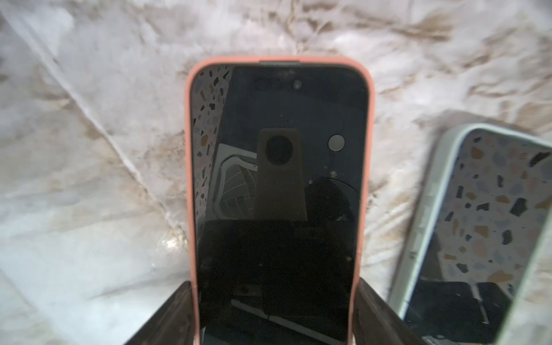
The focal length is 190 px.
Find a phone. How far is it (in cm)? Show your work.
Location: (292, 270)
Edges: (187, 200), (366, 200)
Apparent size = 366 - 187 = 179 px
Physical size ≈ 7.0 cm
Depth = focal length × physical size / apparent size = 190 × 7.0 / 179 = 7.4 cm
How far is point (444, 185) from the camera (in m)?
0.10
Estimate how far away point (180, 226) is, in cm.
9.8
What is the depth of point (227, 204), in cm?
7.6
